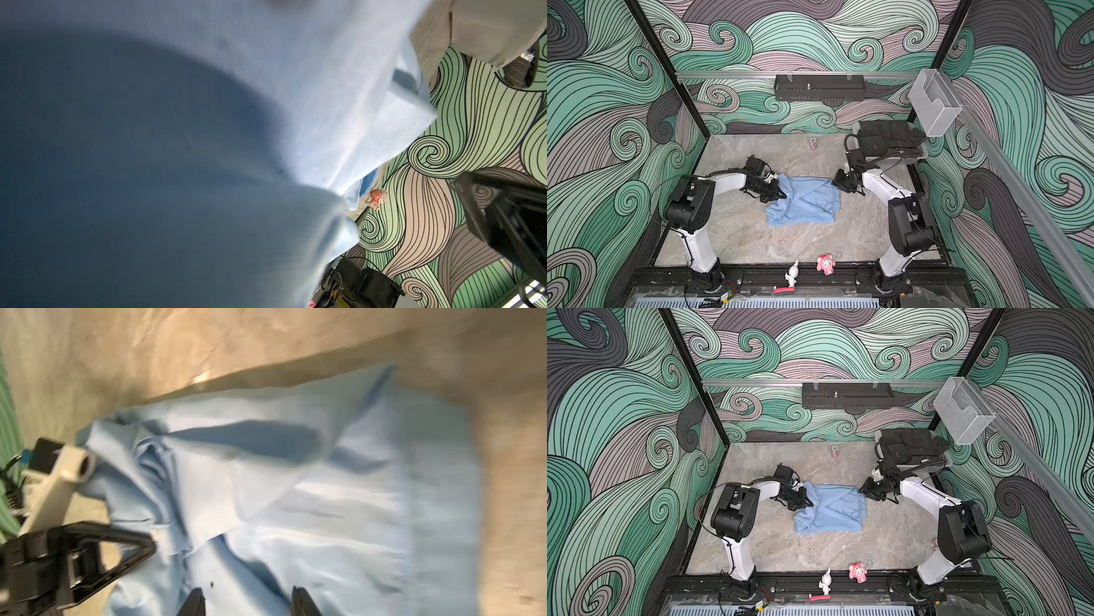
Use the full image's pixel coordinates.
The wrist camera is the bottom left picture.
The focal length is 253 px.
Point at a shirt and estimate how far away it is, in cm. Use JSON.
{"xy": [325, 508], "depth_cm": 16.5}
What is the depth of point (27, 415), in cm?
51.1
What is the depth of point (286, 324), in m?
0.178
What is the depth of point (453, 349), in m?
0.131
